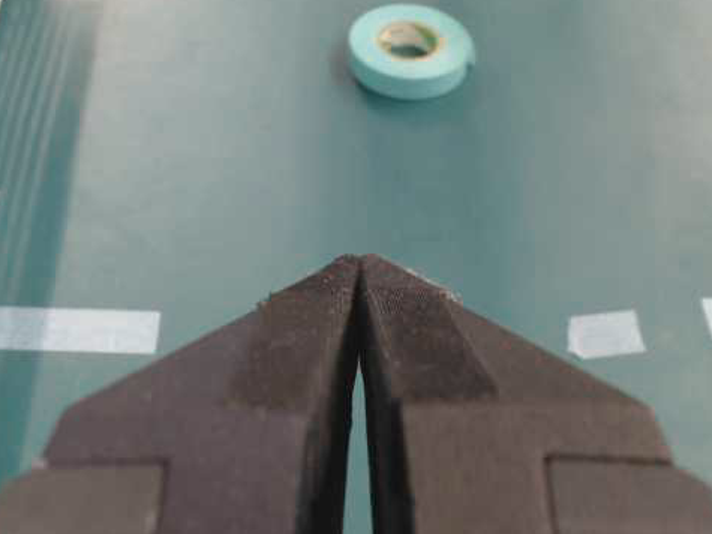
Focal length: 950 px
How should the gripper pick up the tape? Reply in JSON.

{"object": "roll of tape", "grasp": "close the fingers on opposite outer sides", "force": "gentle", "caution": "avoid squashing the roll or catching the loose end"}

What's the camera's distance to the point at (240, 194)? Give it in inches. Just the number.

14.1

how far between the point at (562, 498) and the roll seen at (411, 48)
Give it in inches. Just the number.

14.3

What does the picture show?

A dark two-fingered gripper points across a dark green surface marked with pale strips, towards a light turquoise roll of tape.

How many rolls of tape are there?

Just one.

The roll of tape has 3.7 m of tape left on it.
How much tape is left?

3.7 m

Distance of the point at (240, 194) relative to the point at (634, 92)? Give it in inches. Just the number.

7.0

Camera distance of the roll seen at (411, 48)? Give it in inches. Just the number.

16.5

